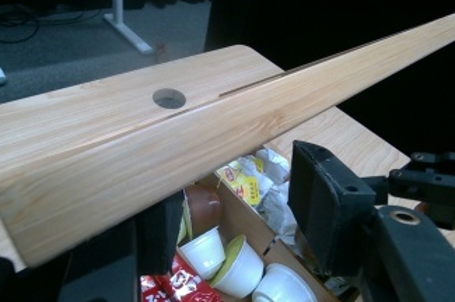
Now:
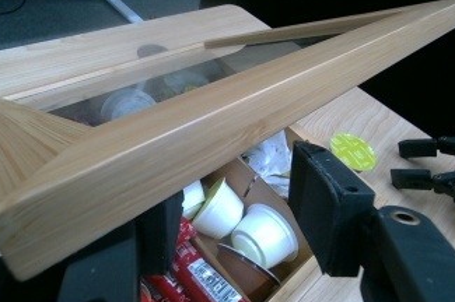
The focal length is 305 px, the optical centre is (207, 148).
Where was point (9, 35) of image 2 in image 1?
[21, 63]
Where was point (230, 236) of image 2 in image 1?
[250, 297]
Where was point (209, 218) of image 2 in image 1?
[230, 279]
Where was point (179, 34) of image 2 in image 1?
[192, 77]
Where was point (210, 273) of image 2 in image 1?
out of view
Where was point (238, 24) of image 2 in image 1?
[249, 64]
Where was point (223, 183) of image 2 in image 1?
[244, 242]
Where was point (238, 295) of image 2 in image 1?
out of view
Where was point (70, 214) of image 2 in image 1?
on the gripper
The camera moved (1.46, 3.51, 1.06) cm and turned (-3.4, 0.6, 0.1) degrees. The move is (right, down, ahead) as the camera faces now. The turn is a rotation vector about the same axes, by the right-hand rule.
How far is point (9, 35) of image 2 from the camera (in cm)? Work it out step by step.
Same point in image 1: (21, 63)
Lens distortion: small
Without the rotation = (21, 63) rotated by (3.4, -0.6, -0.1) degrees = (13, 43)
Shift in y = 43 - 35 = 8 px, too small to triangulate
Estimated depth ≈ 144.6 cm
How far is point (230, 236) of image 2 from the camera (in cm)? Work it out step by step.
Same point in image 1: (250, 297)
Lens distortion: small
Without the rotation = (250, 297) rotated by (3.4, -0.6, -0.1) degrees = (246, 275)
Shift in y = 275 - 236 = 39 px
Pixels from centre = 275 - 148 = 127 px
Depth = (focal length · move down - pixels from centre · move ahead) / shift = (305 · 3.51 - 127 · 1.06) / 39 = (1070.55 - 134.62) / 39 = 935.93 / 39 = 24.0 cm
